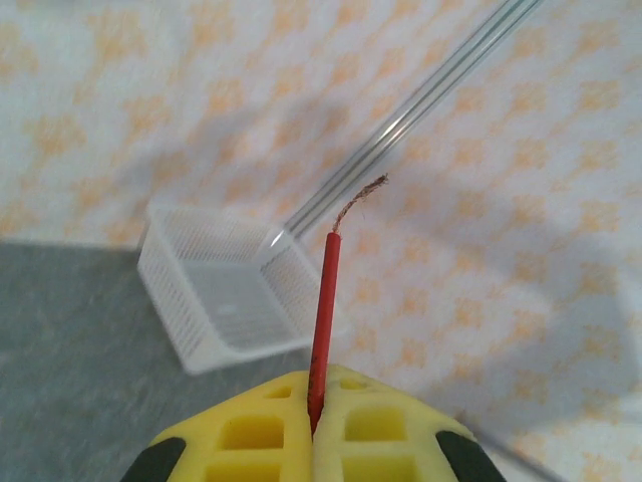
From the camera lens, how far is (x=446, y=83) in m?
0.698

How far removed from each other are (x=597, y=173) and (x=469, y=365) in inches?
14.24

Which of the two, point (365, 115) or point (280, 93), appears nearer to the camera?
point (280, 93)

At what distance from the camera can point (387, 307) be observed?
2.447 feet

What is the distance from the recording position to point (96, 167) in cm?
46.3

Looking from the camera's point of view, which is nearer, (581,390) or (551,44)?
(581,390)

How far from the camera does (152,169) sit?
0.516 metres

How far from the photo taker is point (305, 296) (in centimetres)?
77.2

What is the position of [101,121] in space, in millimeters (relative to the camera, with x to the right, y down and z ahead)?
(-232, -131, 423)

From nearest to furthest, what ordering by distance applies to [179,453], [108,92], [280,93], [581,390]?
[179,453], [108,92], [280,93], [581,390]

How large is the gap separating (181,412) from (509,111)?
0.676 meters

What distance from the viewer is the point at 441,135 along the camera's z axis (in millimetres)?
715

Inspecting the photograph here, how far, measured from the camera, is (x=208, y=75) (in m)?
0.454

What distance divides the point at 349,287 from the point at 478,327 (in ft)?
0.815

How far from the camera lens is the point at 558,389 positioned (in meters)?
0.599

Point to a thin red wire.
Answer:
(322, 300)

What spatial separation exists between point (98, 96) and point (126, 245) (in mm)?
259

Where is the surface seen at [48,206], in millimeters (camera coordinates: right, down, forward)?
(-320, -42, 467)
